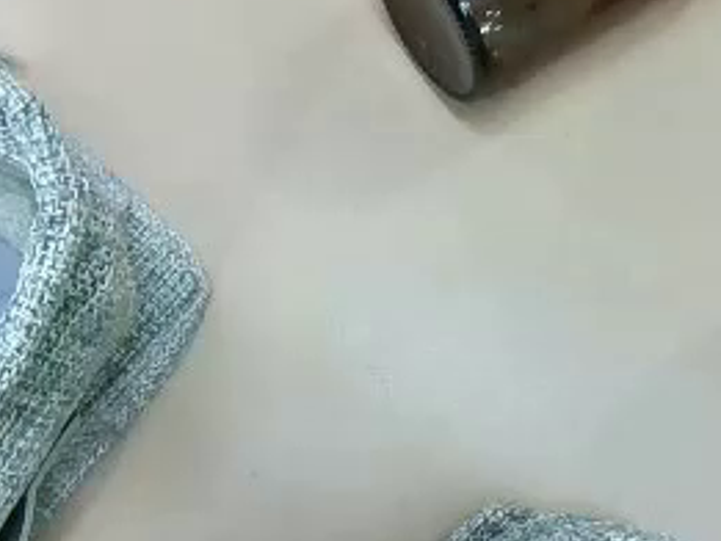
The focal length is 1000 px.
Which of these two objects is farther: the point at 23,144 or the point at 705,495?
the point at 705,495

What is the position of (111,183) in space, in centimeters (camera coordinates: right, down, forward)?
(-6.9, -2.4, 26.9)

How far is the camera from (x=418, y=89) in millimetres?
285

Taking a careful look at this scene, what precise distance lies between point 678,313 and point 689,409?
0.092ft

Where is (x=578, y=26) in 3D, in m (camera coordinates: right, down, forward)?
(0.058, -0.067, 0.260)

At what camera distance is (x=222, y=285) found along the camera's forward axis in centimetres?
27.0

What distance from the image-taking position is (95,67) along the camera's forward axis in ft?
0.924

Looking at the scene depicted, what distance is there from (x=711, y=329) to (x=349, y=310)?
10.4 centimetres

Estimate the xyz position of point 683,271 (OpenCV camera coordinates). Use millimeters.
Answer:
(93, 0, 277)

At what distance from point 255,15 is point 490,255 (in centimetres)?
9.9

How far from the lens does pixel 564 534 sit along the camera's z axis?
17.8 cm

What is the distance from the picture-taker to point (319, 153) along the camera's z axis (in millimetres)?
279

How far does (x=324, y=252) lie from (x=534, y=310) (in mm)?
60

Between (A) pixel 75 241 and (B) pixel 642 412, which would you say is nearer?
(A) pixel 75 241

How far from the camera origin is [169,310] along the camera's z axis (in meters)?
0.260

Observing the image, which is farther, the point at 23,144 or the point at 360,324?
the point at 360,324

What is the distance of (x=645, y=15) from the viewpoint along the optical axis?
0.965 ft

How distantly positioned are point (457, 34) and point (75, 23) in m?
0.116

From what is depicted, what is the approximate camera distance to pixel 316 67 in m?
0.285

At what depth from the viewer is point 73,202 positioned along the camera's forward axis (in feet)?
0.527
